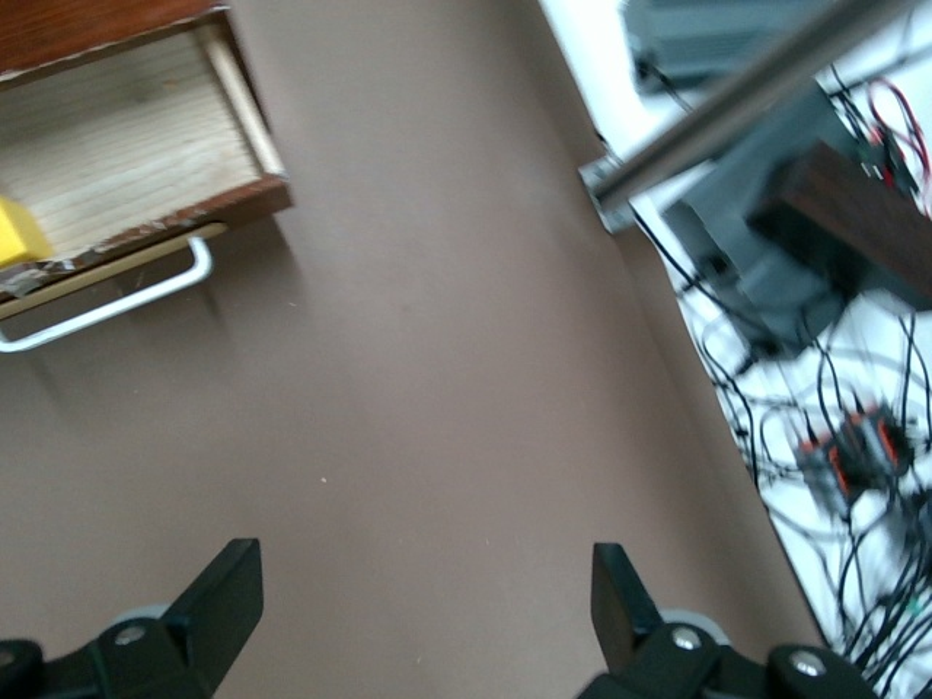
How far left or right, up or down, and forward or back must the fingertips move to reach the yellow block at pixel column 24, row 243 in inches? Estimate: 12.0 in left, 4.3 in up and 9.9 in forward.
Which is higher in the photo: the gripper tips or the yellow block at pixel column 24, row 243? In the photo, the yellow block at pixel column 24, row 243 appears higher than the gripper tips.
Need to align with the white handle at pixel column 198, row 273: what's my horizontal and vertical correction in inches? Roughly 7.7 in left and 3.5 in up.
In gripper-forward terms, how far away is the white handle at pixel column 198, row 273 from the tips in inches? Looks like 11.1 in.
